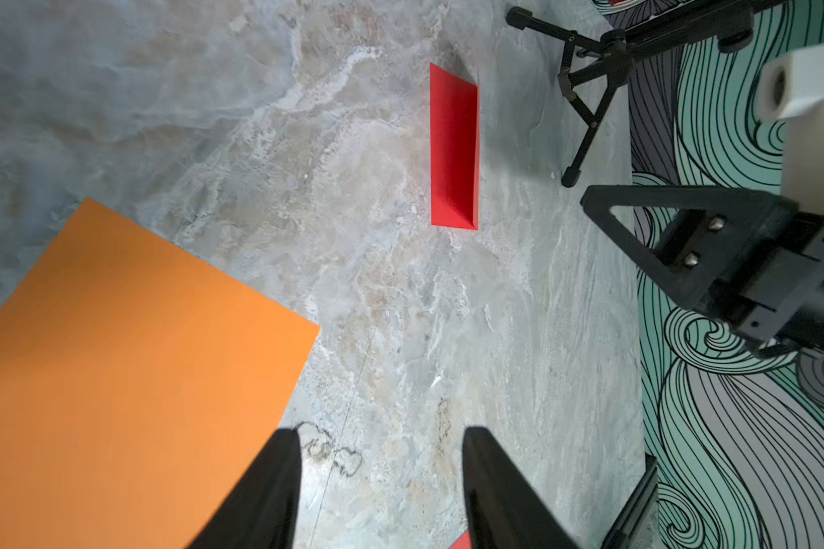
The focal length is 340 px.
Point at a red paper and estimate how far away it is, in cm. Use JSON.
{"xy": [455, 143], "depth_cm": 28.0}
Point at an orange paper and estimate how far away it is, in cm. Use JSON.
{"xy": [86, 437], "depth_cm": 13.1}
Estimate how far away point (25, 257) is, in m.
0.12
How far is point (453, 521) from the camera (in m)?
0.26
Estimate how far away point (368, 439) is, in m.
0.21
